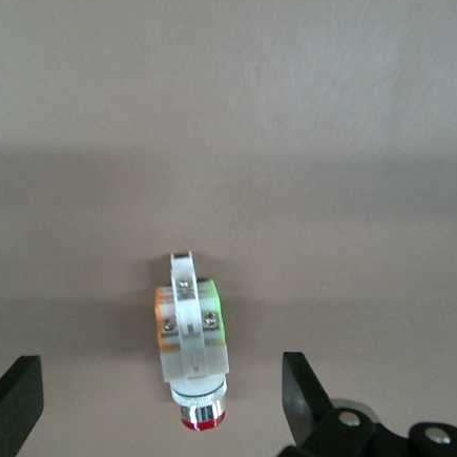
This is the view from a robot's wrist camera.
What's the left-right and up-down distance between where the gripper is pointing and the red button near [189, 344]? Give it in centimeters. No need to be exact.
Right by 1 cm, up by 0 cm.
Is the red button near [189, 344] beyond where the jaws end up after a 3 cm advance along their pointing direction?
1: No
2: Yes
1: No
